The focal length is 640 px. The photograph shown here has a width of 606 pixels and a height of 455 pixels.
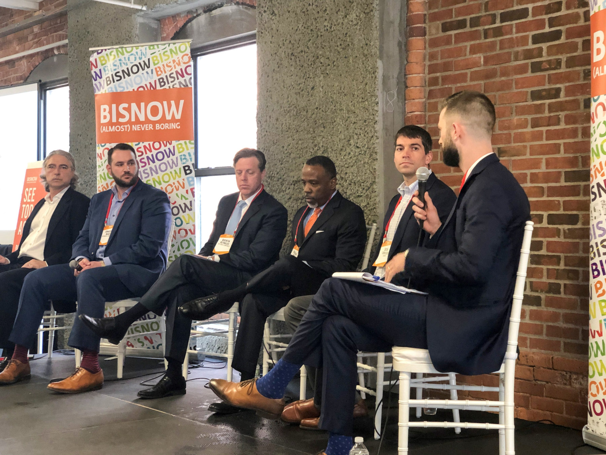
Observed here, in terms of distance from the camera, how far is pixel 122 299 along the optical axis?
391 centimetres

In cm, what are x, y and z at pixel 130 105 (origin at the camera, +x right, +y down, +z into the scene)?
(-123, -88, 455)

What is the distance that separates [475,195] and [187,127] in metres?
2.86

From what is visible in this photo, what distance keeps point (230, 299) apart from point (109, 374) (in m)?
1.31

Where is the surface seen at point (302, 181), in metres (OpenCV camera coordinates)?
(0.00, -0.26, 3.63)

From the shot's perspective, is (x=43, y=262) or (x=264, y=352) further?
(x=43, y=262)

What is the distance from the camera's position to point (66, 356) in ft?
15.8

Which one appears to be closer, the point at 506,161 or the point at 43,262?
the point at 506,161

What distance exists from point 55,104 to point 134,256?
148 inches

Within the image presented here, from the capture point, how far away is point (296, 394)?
3.47 metres

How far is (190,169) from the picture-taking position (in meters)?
4.45

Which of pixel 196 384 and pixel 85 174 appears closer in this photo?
pixel 196 384

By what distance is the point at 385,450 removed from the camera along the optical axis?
2484 millimetres

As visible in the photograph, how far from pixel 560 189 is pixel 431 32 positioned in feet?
3.65

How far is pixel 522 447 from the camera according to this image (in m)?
2.55

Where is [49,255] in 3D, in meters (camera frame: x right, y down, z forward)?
(-1.76, 0.20, 4.41)

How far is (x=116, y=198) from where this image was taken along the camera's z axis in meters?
4.23

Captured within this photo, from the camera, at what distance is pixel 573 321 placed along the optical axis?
112 inches

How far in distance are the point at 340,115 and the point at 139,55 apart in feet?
5.73

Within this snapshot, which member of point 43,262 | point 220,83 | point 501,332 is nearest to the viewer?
point 501,332

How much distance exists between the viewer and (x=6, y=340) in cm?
416

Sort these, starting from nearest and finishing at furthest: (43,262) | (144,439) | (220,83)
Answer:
(144,439)
(43,262)
(220,83)

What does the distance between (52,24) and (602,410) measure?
6.41 meters
